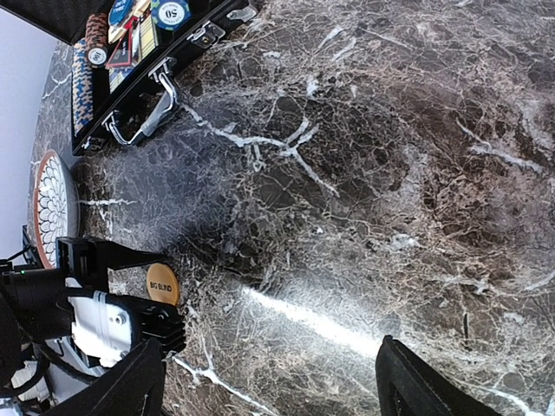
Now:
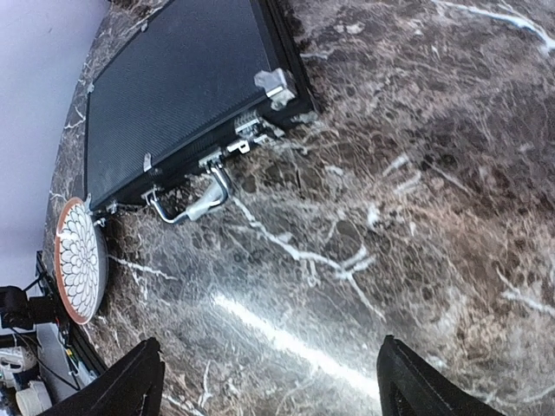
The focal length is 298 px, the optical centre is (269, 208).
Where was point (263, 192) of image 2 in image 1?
[208, 92]
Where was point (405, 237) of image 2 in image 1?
[347, 100]
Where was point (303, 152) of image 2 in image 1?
[244, 46]
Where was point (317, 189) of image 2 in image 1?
[257, 75]
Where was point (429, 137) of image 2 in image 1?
[361, 7]
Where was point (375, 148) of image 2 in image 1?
[309, 27]
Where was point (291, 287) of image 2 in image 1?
[238, 177]
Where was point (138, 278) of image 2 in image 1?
[104, 214]
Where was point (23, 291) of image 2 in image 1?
[9, 262]
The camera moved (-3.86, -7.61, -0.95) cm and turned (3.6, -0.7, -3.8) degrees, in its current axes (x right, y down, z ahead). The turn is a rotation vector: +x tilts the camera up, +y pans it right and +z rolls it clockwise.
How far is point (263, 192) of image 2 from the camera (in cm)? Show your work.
In image 1: (208, 92)
Lens distortion: too large to triangulate
Depth ≈ 26.2 cm
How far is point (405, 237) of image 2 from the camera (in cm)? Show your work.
In image 1: (347, 100)
Lens distortion: too large to triangulate
Depth ≈ 19.6 cm
